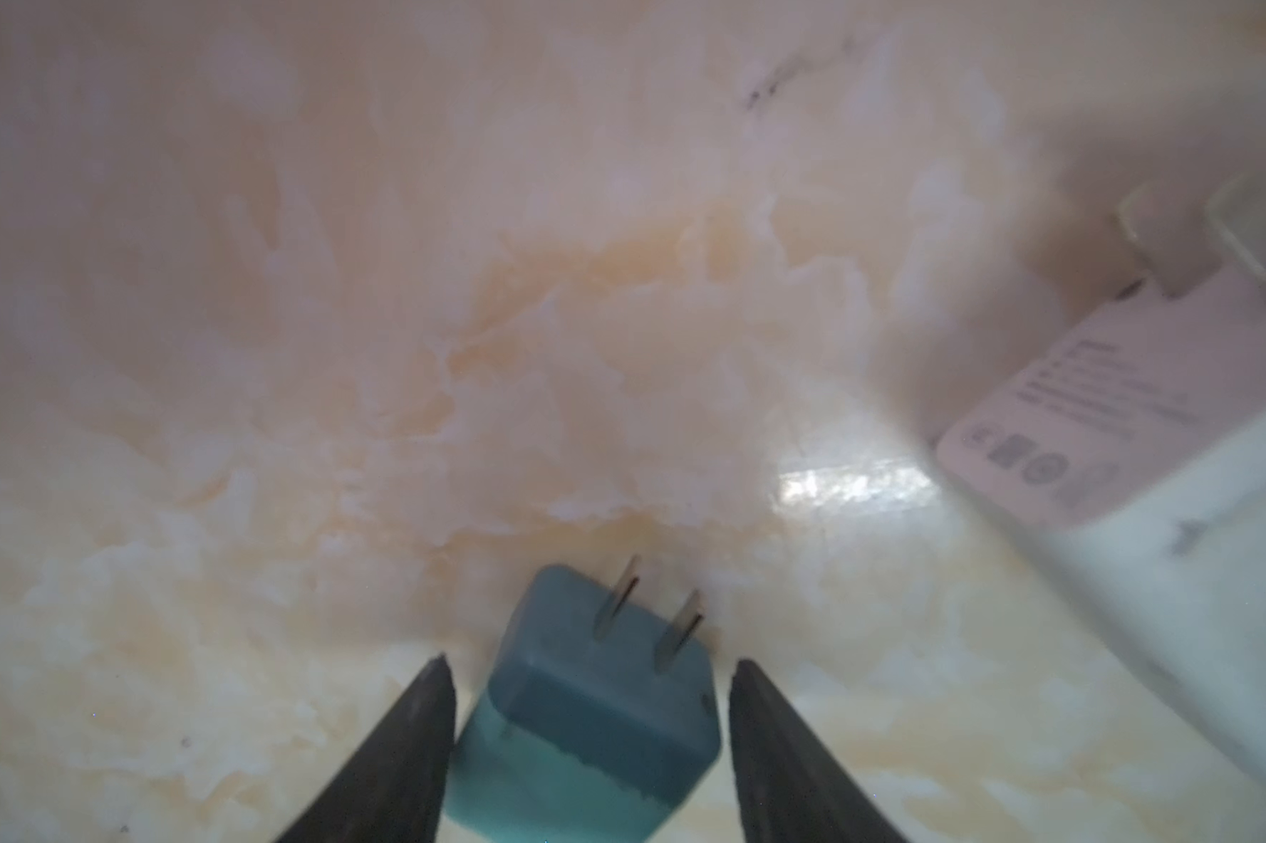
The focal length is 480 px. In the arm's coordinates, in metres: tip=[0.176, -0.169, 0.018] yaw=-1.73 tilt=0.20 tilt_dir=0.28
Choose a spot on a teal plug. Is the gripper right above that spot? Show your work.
Teal plug: pixel (593, 720)
Going straight down, the gripper lands at: (590, 685)
Offset right in the picture ~ 0.001 m
Offset up in the picture ~ 0.006 m (measured parallel to the ground, though from here the point appears below the landing spot)
Picture right, in the arm's axes = (cos(yaw), sin(yaw)) = (cos(-1.73), sin(-1.73)) = (-0.159, -0.987)
Picture up, in the arm's axes = (-sin(yaw), cos(yaw)) = (0.987, -0.159)
Move = offset right * picture right + offset up * picture up = 0.001 * (-0.159, -0.987) + 0.006 * (0.987, -0.159) = (0.006, -0.002) m
Goal = tip + move = (0.176, -0.169) + (0.006, -0.002) = (0.182, -0.171) m
Distance to move = sqrt(0.006**2 + (-0.002)**2) = 0.006 m
Lined up (within 0.02 m)? 0.006 < 0.02, so yes
